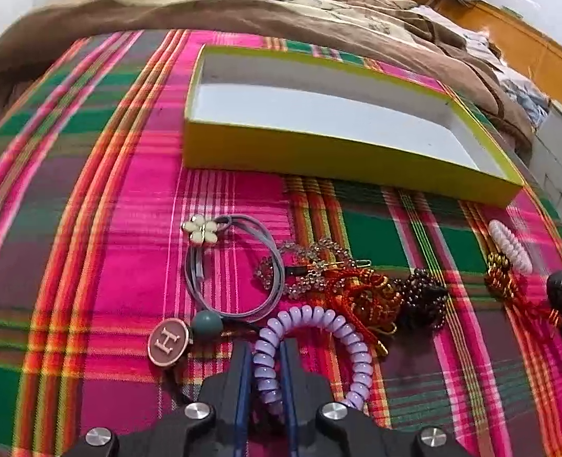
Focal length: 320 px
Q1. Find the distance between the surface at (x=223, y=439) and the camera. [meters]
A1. 0.066 m

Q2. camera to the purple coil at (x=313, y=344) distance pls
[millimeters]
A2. 134 mm

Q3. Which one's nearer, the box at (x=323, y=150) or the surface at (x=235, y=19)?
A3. The box at (x=323, y=150)

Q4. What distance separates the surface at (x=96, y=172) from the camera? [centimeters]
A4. 17.3 cm

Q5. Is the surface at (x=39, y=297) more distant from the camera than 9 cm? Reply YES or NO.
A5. YES

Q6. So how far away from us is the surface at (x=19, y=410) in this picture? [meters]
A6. 0.081 m

